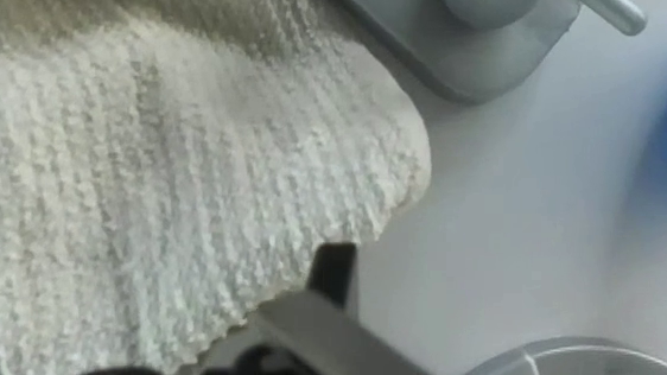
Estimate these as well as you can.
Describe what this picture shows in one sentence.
A blurry close-up shows a pale, ribbed cloth on a smooth whitish surface, with a grey object at the top, part of a clear round rim at the bottom right, and dark gripper parts at the bottom edge.
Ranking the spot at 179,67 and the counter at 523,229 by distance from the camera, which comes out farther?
counter at 523,229
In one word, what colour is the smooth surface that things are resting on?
White
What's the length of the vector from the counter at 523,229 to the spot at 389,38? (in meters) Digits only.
0.072
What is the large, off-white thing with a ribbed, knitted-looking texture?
A cloth or towel
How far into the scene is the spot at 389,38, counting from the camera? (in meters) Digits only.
0.243
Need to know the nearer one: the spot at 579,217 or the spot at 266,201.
spot at 266,201
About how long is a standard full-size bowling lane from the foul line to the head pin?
About 18 metres (60 feet)
